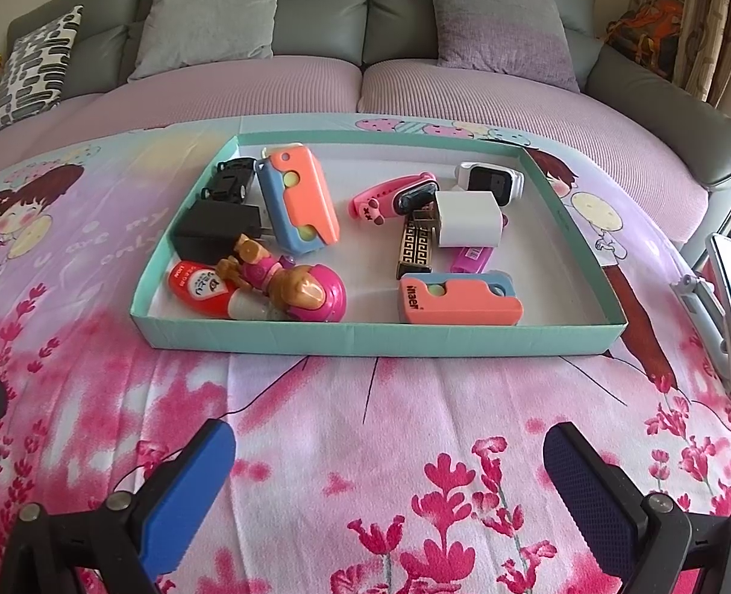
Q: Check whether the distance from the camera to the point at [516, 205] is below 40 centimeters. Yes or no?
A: yes
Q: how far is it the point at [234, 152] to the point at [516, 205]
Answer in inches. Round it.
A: 11 inches
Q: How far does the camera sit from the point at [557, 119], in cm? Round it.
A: 56 centimeters
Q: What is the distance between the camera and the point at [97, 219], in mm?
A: 290 millimeters
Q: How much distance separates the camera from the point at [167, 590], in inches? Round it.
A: 4 inches
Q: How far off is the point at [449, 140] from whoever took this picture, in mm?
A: 335 millimeters
